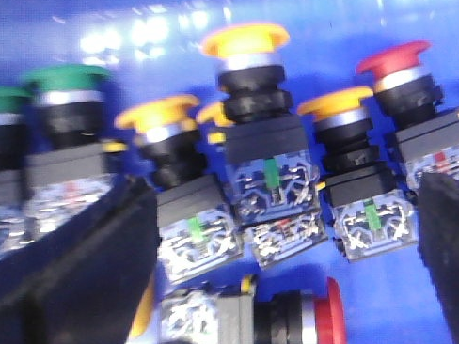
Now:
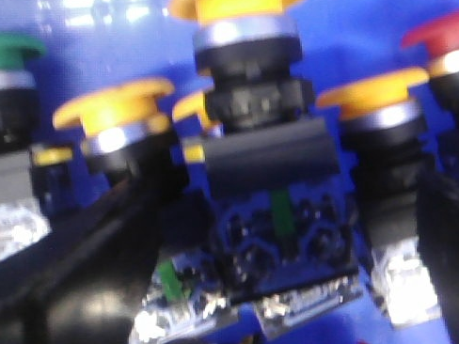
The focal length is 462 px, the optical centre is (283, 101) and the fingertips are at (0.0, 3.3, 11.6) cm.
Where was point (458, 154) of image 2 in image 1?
[394, 144]
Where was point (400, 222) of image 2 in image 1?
[353, 189]
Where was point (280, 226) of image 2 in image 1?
[270, 182]
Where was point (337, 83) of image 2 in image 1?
[313, 96]
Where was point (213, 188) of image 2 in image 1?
[228, 157]
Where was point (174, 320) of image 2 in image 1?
[197, 257]
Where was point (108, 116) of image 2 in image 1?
[154, 118]
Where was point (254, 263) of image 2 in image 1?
[254, 204]
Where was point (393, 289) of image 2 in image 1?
[349, 235]
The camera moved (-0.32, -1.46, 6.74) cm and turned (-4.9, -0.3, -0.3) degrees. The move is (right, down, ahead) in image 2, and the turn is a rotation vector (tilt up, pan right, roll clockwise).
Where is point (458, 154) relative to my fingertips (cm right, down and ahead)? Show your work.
In image 1: (394, 144)
Lens distortion: small
Without the rotation = (394, 144) rotated by (4.9, 0.3, 0.3) degrees = (396, 105)
Shift in x = 396 - 458 = -62 px
Pixels from centre = 396 - 283 = 113 px
Depth = (focal length * move right - pixels from centre * move ahead) / shift = (462 * (-0.32) - 113 * 6.74) / (-62) = (-147.84 - 761.62) / (-62) = -909.46 / (-62) = 14.7 cm
Right of the camera = (x - centre x) * depth / focal length = (458 - 283) * 14.7 / 462 = 5.6 cm
Down from the camera = (y - centre y) * depth / focal length = (154 - 101) * 14.7 / 462 = 1.7 cm
Offset = (right, down, depth) - fingertips = (5.6, 1.7, 14.7) - (0.0, 3.3, 11.6) = (5.6, -1.6, 3.1) cm
Between the fingers? no
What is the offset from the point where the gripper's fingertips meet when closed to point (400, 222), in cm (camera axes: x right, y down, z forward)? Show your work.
In image 1: (353, 189)
Lens distortion: small
Without the rotation = (353, 189) rotated by (4.9, 0.3, 0.3) degrees = (354, 149)
Shift in y = 149 - 222 = -73 px
Pixels from centre = 149 - 101 = 48 px
Depth = (focal length * move down - pixels from centre * move ahead) / shift = (462 * (-1.46) - 48 * 6.74) / (-73) = (-674.52 - 323.52) / (-73) = -998.04 / (-73) = 13.7 cm
Right of the camera = (x - centre x) * depth / focal length = (400 - 283) * 13.7 / 462 = 3.5 cm
Down from the camera = (y - centre y) * depth / focal length = (222 - 101) * 13.7 / 462 = 3.6 cm
Offset = (right, down, depth) - fingertips = (3.5, 3.6, 13.7) - (0.0, 3.3, 11.6) = (3.5, 0.3, 2.1) cm
Between the fingers? no
